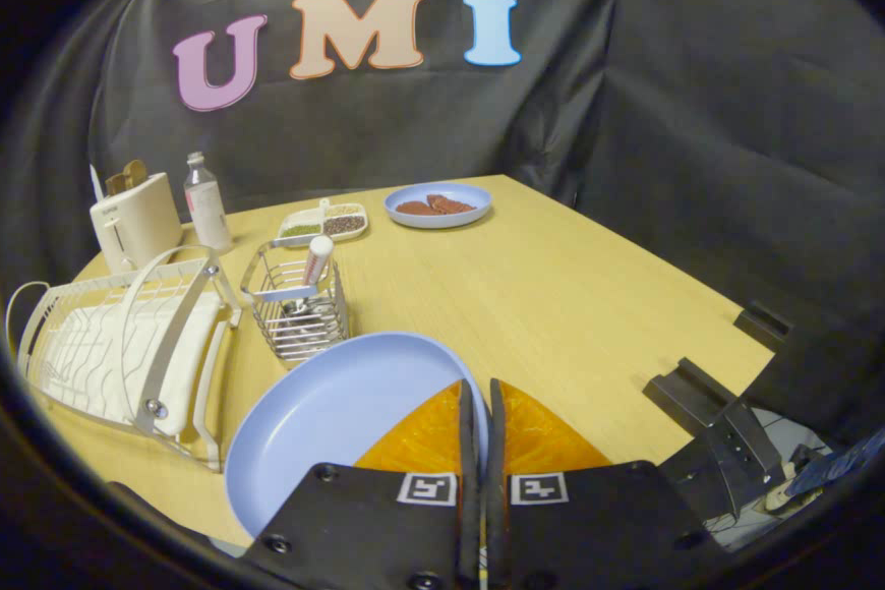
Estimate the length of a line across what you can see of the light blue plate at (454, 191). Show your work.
Actual size: about 19.7 cm
Edge pixels: (385, 205), (490, 205)
Size in the image = 490 - 385 = 105 px
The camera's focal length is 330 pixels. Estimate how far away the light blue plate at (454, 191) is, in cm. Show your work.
Distance from the camera = focal length * actual size / size in the image = 330 * 19.7 / 105 = 61.9 cm
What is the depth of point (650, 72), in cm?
74.0
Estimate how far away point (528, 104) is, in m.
0.846
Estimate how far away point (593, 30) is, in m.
0.772
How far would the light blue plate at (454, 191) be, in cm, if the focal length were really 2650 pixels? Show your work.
Distance from the camera = focal length * actual size / size in the image = 2650 * 19.7 / 105 = 497.2 cm
